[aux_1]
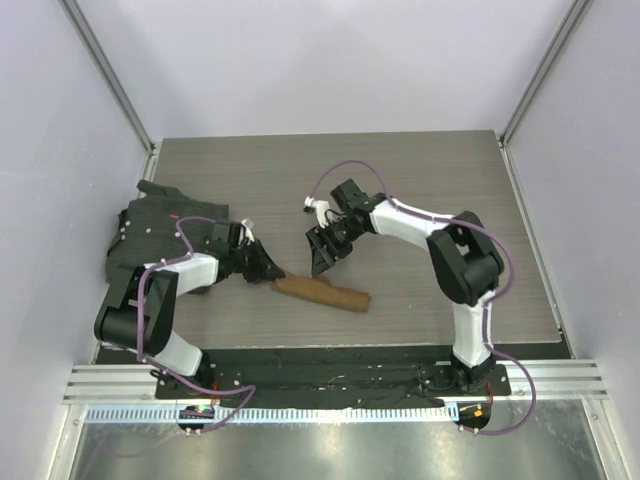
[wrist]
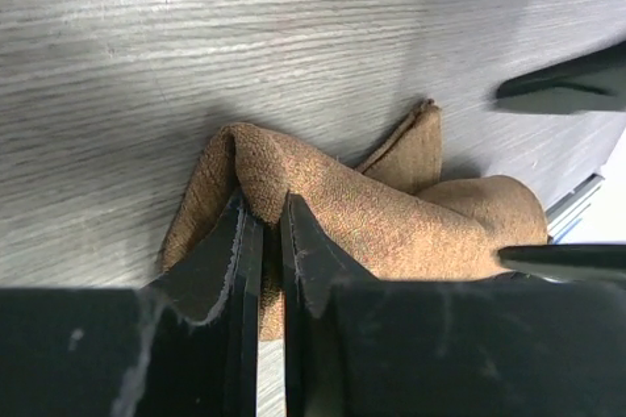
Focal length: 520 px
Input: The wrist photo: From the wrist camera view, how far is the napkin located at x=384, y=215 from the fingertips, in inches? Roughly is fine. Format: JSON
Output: {"value_in": 2}
